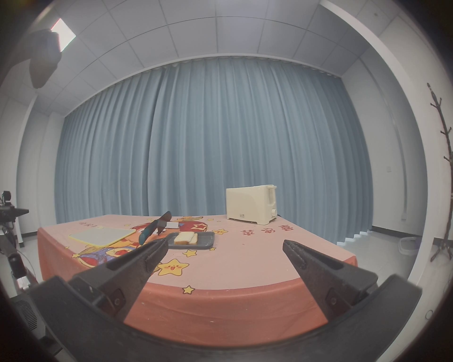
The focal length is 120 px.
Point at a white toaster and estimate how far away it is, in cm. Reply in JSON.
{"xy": [253, 204], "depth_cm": 48.9}
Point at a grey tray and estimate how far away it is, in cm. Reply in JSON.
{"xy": [205, 241], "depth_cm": 33.0}
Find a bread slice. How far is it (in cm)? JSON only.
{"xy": [184, 236], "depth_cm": 32.9}
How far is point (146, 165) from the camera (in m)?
1.219
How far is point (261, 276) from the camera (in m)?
0.178
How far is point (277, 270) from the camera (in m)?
0.186
